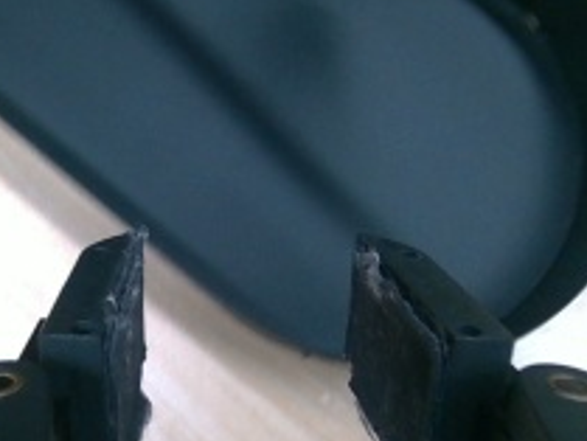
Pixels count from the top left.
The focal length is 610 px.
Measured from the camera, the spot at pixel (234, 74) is 22 centimeters away.
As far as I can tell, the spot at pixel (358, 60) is 23 centimeters from the camera.
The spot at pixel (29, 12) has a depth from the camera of 22 centimeters.
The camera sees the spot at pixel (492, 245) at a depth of 22 centimeters.
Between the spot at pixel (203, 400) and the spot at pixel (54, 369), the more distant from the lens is the spot at pixel (203, 400).
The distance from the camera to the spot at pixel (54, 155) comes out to 21 centimeters.
